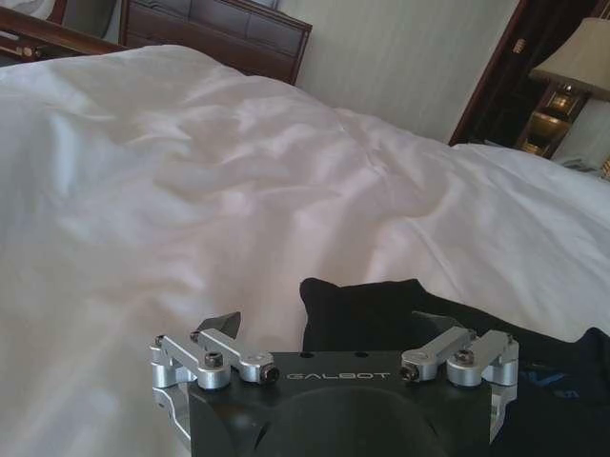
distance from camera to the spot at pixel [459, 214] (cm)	54
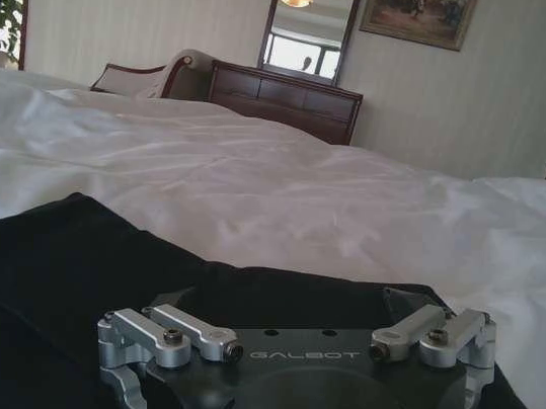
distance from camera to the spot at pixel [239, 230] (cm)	35
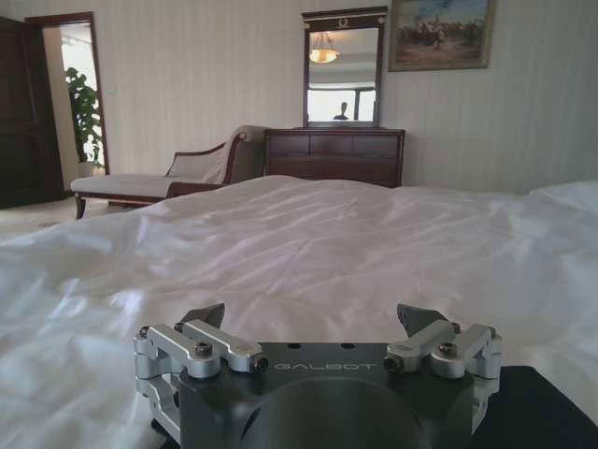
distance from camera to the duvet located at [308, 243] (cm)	61
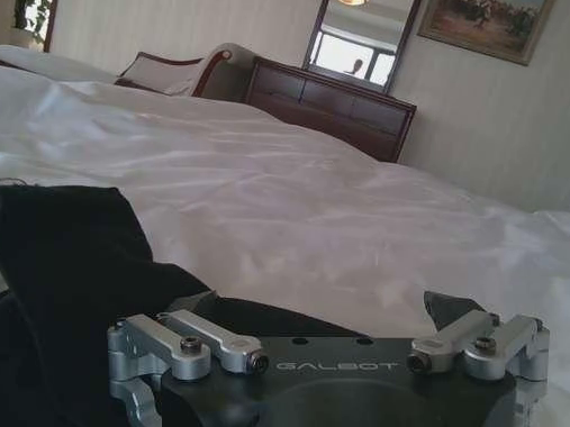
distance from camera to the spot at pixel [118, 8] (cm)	368
